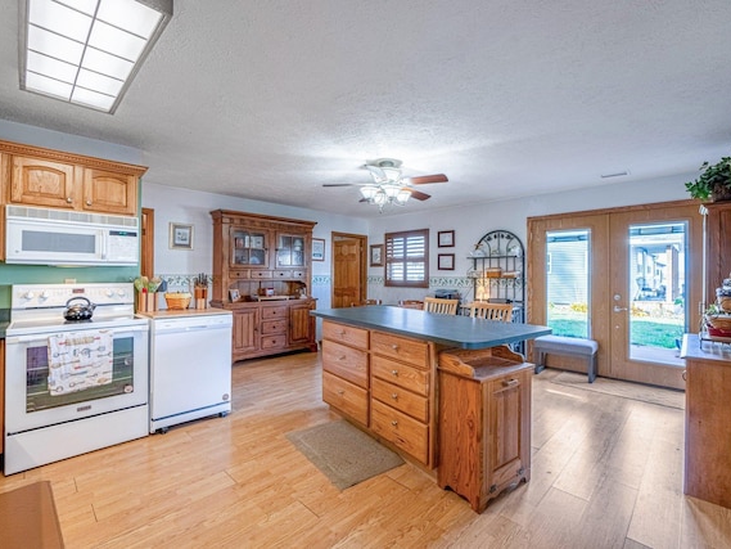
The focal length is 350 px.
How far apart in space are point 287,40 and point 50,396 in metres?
2.78

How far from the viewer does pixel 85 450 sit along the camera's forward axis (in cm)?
264

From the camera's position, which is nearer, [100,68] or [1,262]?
[100,68]

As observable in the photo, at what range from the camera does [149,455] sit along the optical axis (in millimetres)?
2624

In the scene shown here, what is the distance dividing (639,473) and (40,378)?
13.4ft

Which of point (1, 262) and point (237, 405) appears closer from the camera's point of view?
point (1, 262)

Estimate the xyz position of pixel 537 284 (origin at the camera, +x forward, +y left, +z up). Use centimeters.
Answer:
(500, -248, -15)

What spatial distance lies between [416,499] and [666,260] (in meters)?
4.02

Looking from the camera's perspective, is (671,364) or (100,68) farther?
(671,364)

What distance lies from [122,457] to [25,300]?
4.80 feet

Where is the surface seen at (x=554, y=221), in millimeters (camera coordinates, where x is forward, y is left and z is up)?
(4835, -2630, 730)

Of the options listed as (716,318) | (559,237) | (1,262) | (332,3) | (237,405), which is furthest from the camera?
(559,237)

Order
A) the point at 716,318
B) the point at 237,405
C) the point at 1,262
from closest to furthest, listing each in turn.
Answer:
the point at 716,318 < the point at 1,262 < the point at 237,405

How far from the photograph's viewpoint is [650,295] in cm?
412

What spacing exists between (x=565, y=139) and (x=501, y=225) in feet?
8.21

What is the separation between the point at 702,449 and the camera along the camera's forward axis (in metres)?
2.01

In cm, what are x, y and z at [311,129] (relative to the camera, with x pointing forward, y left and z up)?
(284, 43, 116)

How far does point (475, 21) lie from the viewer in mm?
1607

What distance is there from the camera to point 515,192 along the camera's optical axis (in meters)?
4.83

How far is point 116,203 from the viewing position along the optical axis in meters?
3.08

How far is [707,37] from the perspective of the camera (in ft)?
5.46

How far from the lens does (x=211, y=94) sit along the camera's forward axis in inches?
92.7

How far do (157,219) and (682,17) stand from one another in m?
5.32
